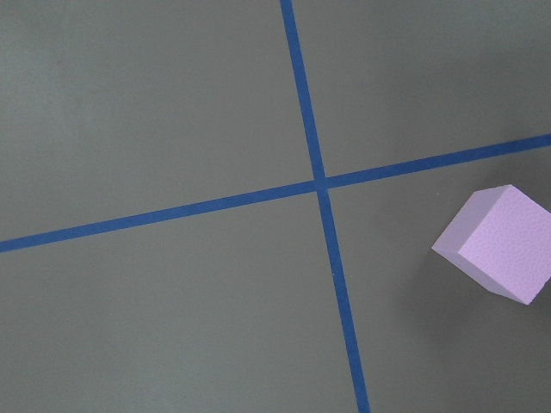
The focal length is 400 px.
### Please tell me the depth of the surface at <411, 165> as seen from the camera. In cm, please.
34

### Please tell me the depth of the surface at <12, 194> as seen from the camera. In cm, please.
36

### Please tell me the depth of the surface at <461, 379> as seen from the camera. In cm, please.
34

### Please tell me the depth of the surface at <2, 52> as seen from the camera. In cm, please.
36

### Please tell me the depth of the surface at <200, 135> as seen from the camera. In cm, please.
35

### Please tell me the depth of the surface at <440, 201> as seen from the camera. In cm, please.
34

